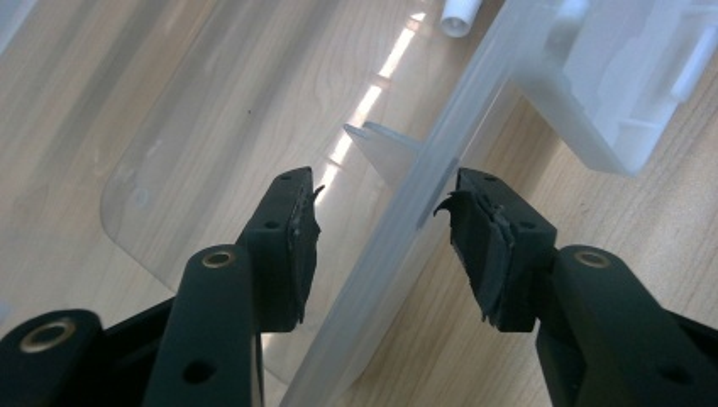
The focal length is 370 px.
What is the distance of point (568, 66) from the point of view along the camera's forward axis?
0.07 metres

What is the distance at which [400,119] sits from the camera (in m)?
0.17

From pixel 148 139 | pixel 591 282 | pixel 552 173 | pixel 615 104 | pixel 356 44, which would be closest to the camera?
pixel 591 282

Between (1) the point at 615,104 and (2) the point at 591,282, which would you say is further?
(1) the point at 615,104

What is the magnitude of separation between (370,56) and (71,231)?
0.630ft

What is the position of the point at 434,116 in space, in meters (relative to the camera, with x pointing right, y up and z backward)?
(0.034, 0.039, -0.165)

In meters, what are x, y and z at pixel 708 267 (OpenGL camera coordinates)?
(0.123, -0.022, -0.128)

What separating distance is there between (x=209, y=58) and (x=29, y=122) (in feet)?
0.44

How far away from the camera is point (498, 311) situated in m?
0.08

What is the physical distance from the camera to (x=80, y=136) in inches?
8.59

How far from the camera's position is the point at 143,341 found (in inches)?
2.63

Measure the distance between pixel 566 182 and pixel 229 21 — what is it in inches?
7.53

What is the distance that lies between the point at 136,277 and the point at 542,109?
199mm

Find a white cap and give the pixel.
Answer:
[459, 16]

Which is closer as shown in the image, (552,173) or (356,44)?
(552,173)

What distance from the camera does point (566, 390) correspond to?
0.07 m

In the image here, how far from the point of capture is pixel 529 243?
0.07 metres

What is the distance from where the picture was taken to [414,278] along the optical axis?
0.501 feet
